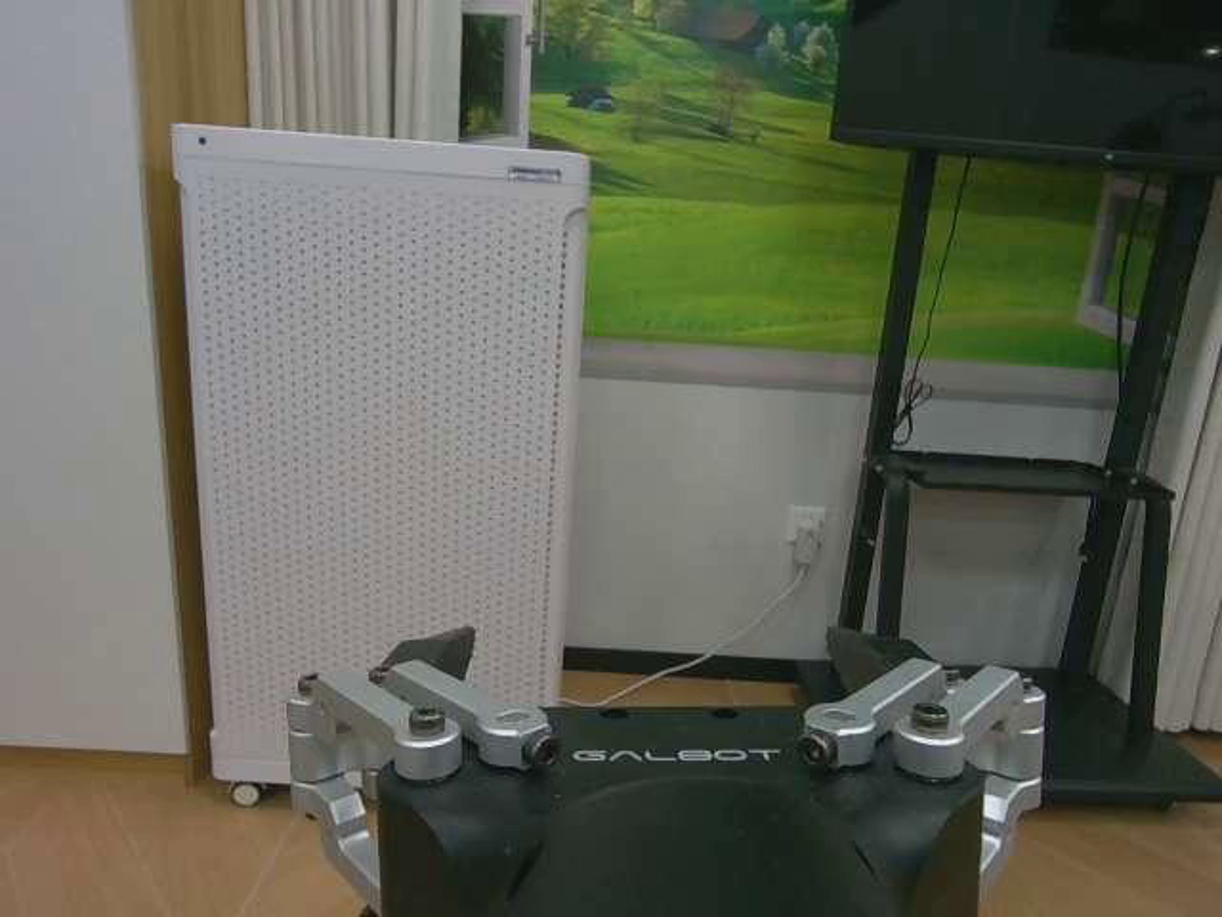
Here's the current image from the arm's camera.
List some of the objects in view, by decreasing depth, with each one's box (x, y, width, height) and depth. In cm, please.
white wall socket: [785, 504, 42, 40], 167.9 cm
white power plug: [785, 506, 42, 59], 167.6 cm
green landscape mural: [533, 0, 580, 369], 152.2 cm
black TV stand: [840, 151, 382, 653], 144.5 cm
white curtain: [246, 0, 216, 141], 130.9 cm
black television: [832, 0, 390, 172], 123.7 cm
white perforated panel heater: [174, 126, 414, 655], 105.8 cm

